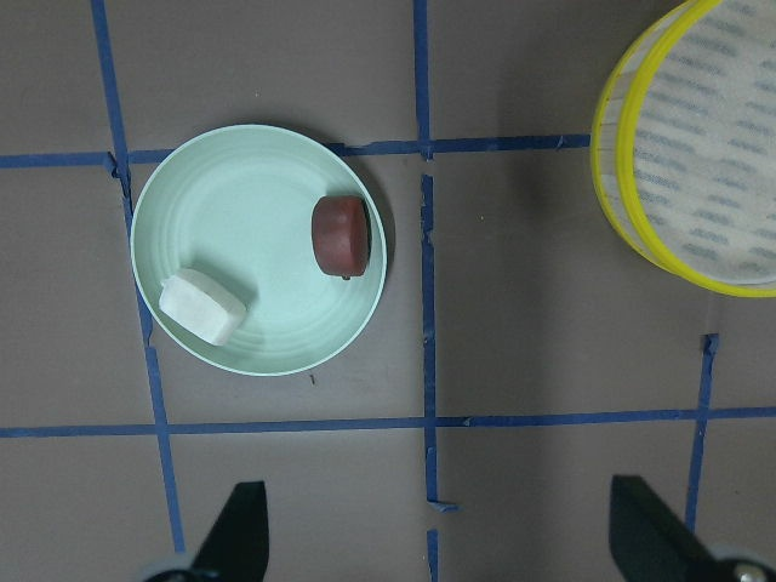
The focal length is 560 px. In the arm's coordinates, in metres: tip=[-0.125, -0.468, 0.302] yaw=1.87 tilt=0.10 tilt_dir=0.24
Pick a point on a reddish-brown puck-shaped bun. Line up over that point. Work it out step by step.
Reddish-brown puck-shaped bun: pixel (341, 229)
Spot straight below the gripper: (410, 281)
Offset right in the picture ~ -0.051 m
Offset up in the picture ~ 0.049 m
Picture right, in the arm's axes = (cos(yaw), sin(yaw)) = (cos(1.87), sin(1.87)) = (-0.295, 0.956)
Picture up, in the arm's axes = (-sin(yaw), cos(yaw)) = (-0.956, -0.295)
Move = offset right * picture right + offset up * picture up = -0.051 * (-0.295, 0.956) + 0.049 * (-0.956, -0.295) = (-0.032, -0.063) m
New position = tip + move = (-0.125, -0.468) + (-0.032, -0.063) = (-0.157, -0.531) m
Length of the move = sqrt((-0.032)**2 + (-0.063)**2) = 0.071 m
Lined up already (within 0.02 m)? 0.071 >= 0.02, so no
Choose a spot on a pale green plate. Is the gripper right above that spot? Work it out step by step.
Pale green plate: pixel (224, 209)
Spot straight below the gripper: (410, 281)
Offset right in the picture ~ -0.147 m
Offset up in the picture ~ 0.062 m
Picture right, in the arm's axes = (cos(yaw), sin(yaw)) = (cos(1.87), sin(1.87)) = (-0.295, 0.956)
Picture up, in the arm's axes = (-sin(yaw), cos(yaw)) = (-0.956, -0.295)
Move = offset right * picture right + offset up * picture up = -0.147 * (-0.295, 0.956) + 0.062 * (-0.956, -0.295) = (-0.016, -0.159) m
New position = tip + move = (-0.125, -0.468) + (-0.016, -0.159) = (-0.141, -0.627) m
Length of the move = sqrt((-0.016)**2 + (-0.159)**2) = 0.160 m
Lined up (within 0.02 m)? 0.160 >= 0.02, so no
